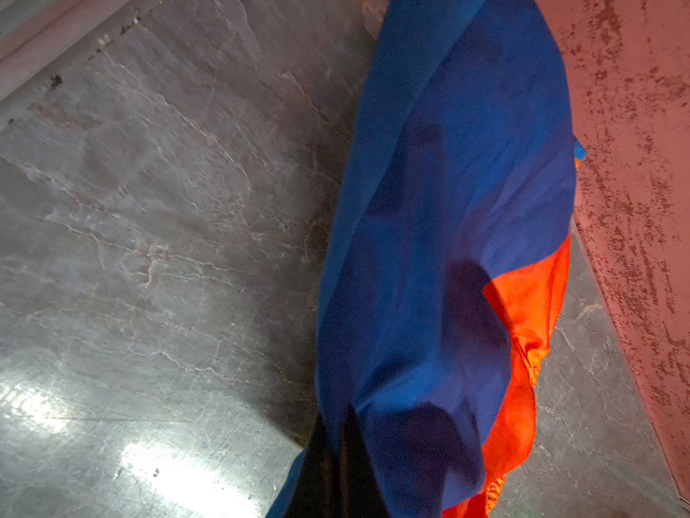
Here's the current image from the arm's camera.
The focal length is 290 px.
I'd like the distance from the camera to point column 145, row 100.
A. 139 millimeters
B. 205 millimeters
A

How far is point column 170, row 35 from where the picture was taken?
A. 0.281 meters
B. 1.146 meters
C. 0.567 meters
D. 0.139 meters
D

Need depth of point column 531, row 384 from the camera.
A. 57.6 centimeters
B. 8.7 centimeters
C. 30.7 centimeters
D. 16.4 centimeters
C

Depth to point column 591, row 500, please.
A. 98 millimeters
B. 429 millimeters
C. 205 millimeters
B

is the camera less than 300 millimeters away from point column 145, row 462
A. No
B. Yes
B

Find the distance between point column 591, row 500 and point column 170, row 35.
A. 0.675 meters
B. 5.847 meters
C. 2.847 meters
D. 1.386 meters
A

